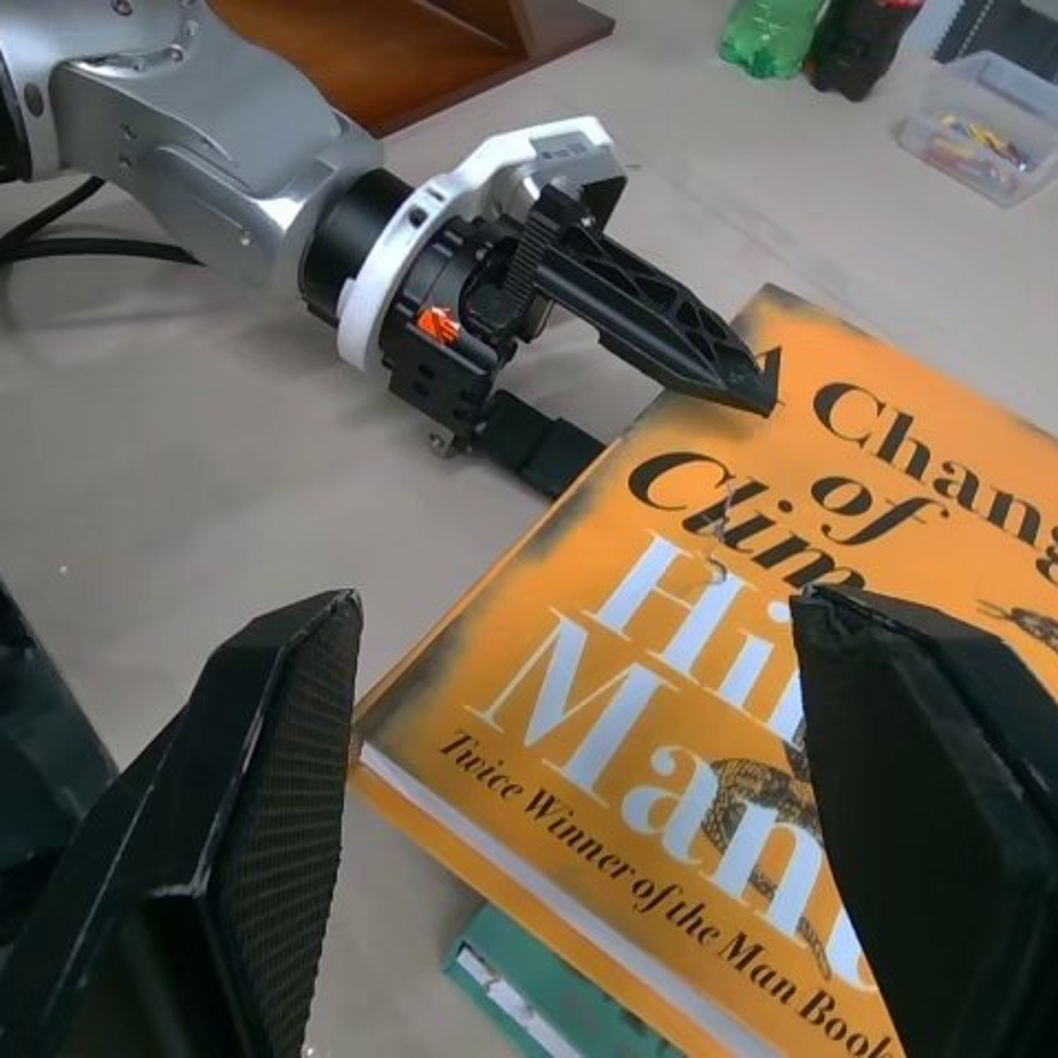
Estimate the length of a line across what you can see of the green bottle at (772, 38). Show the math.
Real span ≈ 5.7 cm
Endpoints: (724, 38), (812, 38)
Span in the image = 812 − 724 = 88 px
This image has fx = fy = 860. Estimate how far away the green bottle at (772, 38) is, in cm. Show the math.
Distance = focal length × real span / span in the image = 860 × 5.7 / 88 = 55.7 cm
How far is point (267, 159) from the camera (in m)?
0.252
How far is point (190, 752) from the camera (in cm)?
6.9
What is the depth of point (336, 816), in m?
0.092
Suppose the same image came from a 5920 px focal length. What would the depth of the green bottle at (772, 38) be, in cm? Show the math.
Distance = focal length × real span / span in the image = 5920 × 5.7 / 88 = 383.5 cm
